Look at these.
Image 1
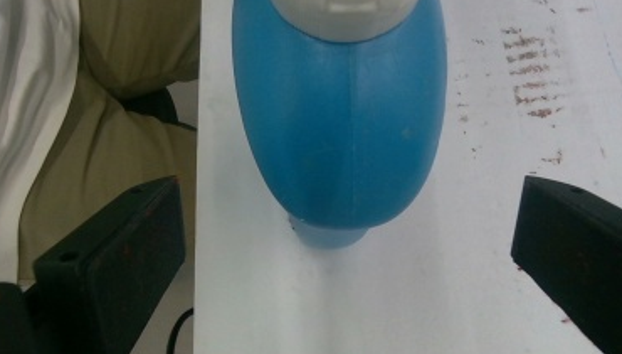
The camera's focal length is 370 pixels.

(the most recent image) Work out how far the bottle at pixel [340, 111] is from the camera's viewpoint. ~7.3 centimetres.
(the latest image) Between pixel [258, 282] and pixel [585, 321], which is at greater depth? Pixel [258, 282].
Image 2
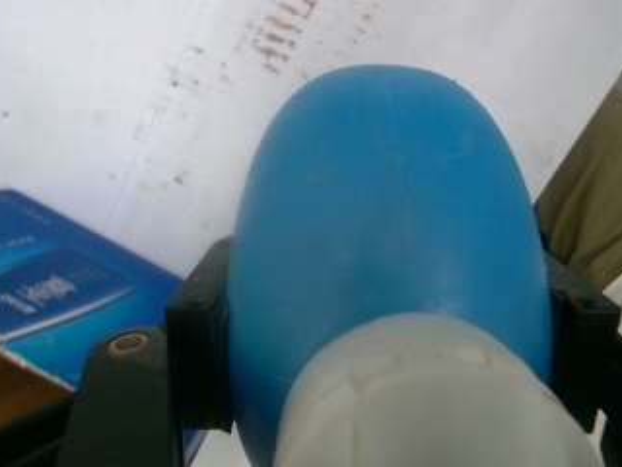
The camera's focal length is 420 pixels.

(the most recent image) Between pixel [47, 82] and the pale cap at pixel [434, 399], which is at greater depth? Pixel [47, 82].
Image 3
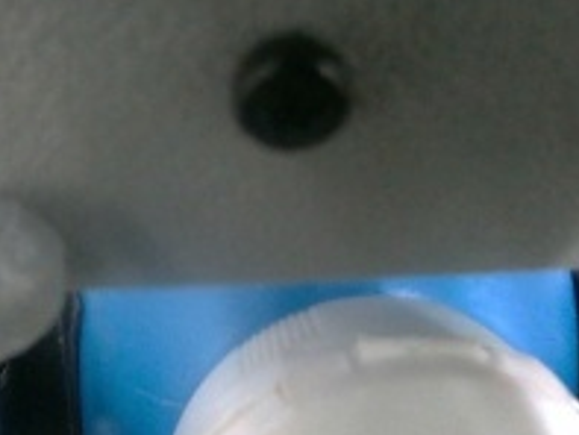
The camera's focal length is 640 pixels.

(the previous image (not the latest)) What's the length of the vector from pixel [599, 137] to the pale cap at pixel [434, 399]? ~45.1 centimetres.
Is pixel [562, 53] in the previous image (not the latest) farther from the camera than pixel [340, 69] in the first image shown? Yep.
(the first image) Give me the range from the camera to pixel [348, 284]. ~22.7 centimetres.
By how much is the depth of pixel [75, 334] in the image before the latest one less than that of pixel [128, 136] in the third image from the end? 10.9 centimetres.
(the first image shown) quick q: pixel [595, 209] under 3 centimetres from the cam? Nope.
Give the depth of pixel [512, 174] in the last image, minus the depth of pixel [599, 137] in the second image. -34.9 centimetres.
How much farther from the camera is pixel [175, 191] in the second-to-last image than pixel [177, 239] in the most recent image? 30.7 centimetres.
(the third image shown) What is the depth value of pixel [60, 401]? ~7.6 centimetres.
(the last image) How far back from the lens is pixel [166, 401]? ~7.2 centimetres.
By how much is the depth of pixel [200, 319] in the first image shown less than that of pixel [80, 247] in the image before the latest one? 11.0 centimetres.
